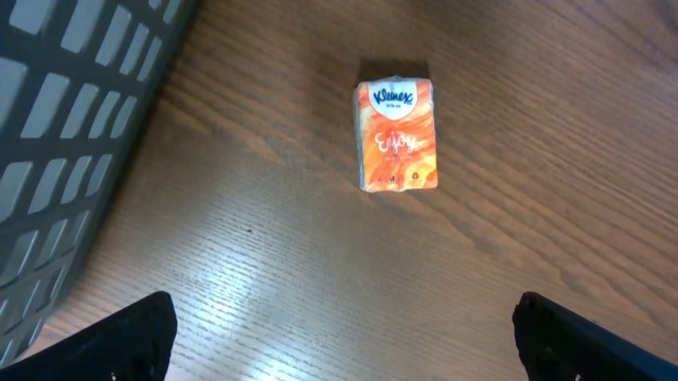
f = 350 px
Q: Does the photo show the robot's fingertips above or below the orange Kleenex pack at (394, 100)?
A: In the photo, the robot's fingertips are below the orange Kleenex pack at (394, 100).
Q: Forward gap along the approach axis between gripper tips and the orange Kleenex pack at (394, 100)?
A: The orange Kleenex pack at (394, 100): 16.2 centimeters.
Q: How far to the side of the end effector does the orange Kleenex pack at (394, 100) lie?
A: Maybe 3.6 centimeters to the right.
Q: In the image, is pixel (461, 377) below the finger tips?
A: Yes.
